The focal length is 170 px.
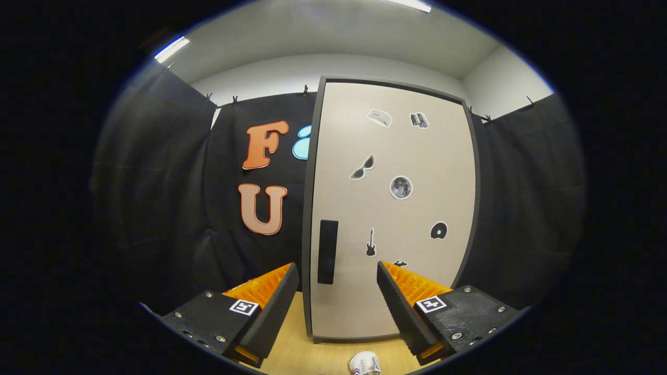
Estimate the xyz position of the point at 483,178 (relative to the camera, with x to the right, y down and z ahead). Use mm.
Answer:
(844, -103, 725)

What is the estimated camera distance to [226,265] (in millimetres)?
745

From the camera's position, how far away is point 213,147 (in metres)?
0.771

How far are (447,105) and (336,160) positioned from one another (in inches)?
12.45

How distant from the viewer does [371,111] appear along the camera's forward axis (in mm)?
294

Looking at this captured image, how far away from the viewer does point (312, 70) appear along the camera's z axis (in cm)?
97.7

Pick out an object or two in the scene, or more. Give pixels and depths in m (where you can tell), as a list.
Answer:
- white shoe (365,363)
- wooden floor (313,354)
- tall shoe cabinet (396,208): 0.292 m
- dark vertical handle (328,251): 0.290 m

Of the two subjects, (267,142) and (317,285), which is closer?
(317,285)

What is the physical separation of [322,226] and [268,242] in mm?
616

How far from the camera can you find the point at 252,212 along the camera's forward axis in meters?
0.769

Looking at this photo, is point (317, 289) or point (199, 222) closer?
point (317, 289)

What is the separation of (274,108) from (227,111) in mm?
344

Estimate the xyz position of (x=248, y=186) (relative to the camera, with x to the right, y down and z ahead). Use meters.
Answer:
(-0.452, -0.047, 0.772)

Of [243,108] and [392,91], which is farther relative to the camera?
[243,108]

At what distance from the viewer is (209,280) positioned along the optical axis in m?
0.635

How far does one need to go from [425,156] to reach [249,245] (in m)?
0.890

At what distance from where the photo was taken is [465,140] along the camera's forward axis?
28.6cm

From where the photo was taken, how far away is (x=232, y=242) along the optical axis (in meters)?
0.778
